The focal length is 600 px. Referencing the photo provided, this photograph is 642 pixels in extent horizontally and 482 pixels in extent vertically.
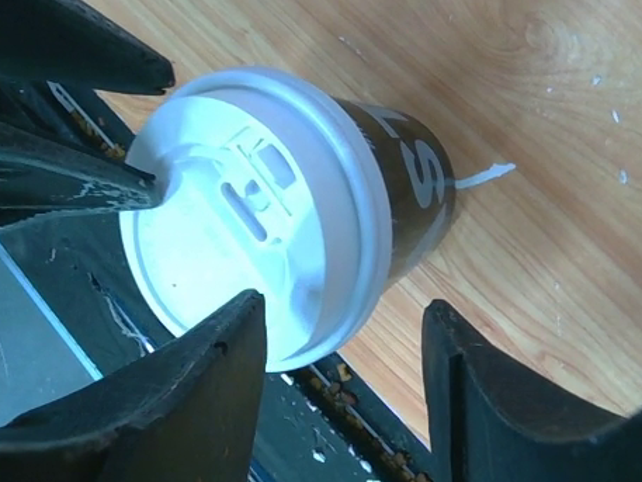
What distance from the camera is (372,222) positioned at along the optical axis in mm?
154

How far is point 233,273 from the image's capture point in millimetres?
172

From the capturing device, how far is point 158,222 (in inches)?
7.16

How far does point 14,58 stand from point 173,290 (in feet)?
0.267

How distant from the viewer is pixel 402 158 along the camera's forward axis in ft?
0.641

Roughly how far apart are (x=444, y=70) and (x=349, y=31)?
0.155 ft

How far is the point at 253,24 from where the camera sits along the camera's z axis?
0.281 m

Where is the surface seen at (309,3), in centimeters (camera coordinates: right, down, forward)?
(-0.5, -10.4, 26.2)

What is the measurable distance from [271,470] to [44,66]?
0.781 feet

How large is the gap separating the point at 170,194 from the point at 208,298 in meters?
0.032

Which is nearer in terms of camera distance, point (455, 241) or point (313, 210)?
point (313, 210)

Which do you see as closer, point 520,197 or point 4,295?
point 520,197

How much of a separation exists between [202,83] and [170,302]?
66 millimetres

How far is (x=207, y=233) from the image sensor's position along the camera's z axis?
0.570 feet

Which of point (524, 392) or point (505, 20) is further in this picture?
point (505, 20)

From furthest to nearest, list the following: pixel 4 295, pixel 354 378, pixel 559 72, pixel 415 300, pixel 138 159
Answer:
pixel 4 295
pixel 354 378
pixel 415 300
pixel 559 72
pixel 138 159

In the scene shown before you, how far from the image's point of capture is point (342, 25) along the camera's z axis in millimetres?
255

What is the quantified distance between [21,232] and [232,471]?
35.3cm

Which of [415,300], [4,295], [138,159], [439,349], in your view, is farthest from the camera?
[4,295]

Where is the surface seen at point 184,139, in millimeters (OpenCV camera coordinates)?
(-37, -28, 168)

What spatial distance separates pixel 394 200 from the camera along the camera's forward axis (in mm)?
178

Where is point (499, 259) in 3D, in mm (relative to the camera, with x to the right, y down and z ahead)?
(71, 7, 235)

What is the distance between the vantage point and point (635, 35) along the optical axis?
0.191 m
